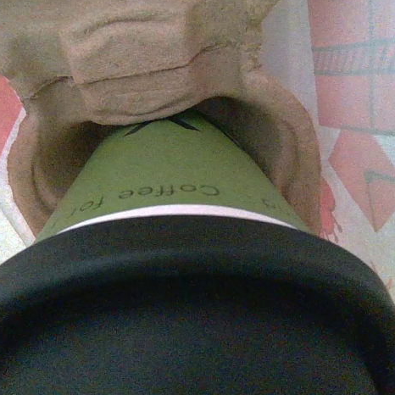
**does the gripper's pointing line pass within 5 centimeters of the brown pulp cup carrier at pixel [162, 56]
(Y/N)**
N

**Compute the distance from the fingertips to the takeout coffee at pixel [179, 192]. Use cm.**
4.6 centimeters

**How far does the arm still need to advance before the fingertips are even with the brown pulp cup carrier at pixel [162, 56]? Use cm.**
3.6 centimeters

